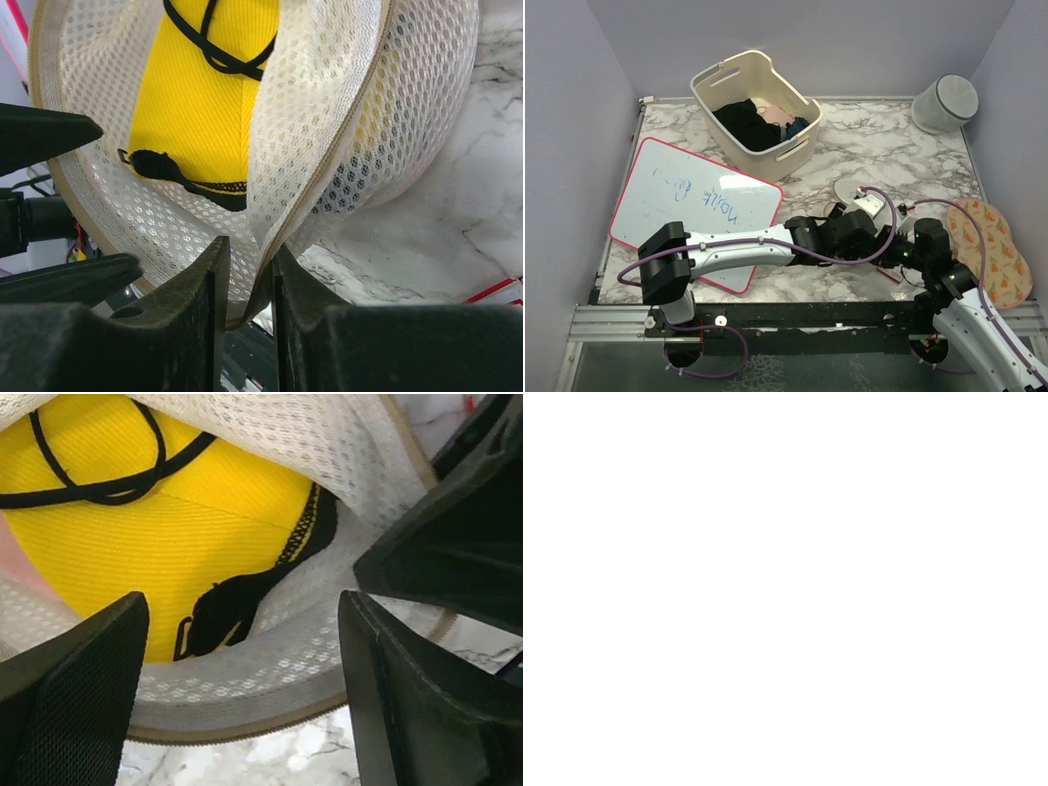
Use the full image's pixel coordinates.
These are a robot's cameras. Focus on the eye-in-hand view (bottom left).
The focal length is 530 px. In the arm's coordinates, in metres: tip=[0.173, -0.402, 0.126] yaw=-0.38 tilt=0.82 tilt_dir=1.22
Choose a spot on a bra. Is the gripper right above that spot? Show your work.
Bra: at (149, 519)
Spot straight below the gripper: (249, 582)
Gap right in the image ≈ -0.037 m
Gap up in the image ≈ 0.022 m
Image right, in the arm's axes = (cos(yaw), sin(yaw)) = (cos(-0.38), sin(-0.38)) = (0.929, -0.371)
Image up, in the arm's axes = (-sin(yaw), cos(yaw)) = (0.371, 0.929)
Move = gap right × image right + gap up × image up = -0.037 × (0.929, -0.371) + 0.022 × (0.371, 0.929) = (-0.026, 0.034) m
New position = tip + move = (0.173, -0.402) + (-0.026, 0.034) = (0.147, -0.368) m
Length of the move = √((-0.026)² + 0.034²) = 0.043 m
Lined up (within 0.02 m)? 0.043 ≥ 0.02, so no
